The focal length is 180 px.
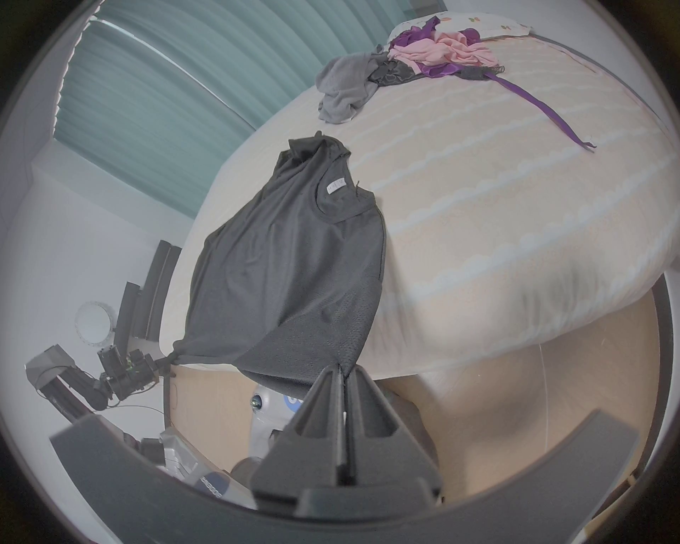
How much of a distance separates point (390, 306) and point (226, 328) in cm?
29.7

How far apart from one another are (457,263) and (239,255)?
393 millimetres

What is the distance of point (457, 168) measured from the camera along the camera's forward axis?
0.174m

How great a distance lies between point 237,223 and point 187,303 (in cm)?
35.7

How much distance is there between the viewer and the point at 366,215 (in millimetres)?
219

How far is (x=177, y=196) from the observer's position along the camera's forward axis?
171.9 centimetres

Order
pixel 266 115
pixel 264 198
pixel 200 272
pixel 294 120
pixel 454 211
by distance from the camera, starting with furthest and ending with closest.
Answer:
pixel 266 115 > pixel 294 120 > pixel 200 272 > pixel 264 198 > pixel 454 211

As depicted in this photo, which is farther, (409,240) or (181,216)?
(181,216)

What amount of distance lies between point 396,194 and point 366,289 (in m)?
0.126

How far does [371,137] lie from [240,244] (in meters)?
0.347

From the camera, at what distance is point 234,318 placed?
11.66 inches

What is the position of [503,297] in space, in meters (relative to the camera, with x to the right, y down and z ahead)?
(0.134, 0.020, 0.118)

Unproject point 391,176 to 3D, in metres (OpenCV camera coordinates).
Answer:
(0.069, -0.127, 0.223)

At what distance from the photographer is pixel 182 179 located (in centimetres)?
154.4

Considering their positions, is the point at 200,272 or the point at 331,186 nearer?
the point at 331,186

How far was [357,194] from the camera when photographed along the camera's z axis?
241 mm

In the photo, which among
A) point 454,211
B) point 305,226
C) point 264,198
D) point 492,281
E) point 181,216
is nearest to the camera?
point 492,281

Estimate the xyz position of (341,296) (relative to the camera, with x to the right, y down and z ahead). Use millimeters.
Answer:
(2, 25, 187)

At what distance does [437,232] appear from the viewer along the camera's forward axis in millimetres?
166

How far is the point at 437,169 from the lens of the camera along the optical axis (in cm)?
18.8

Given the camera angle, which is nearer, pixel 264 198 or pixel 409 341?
pixel 409 341

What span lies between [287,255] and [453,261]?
214mm

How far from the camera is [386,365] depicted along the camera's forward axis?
162 mm
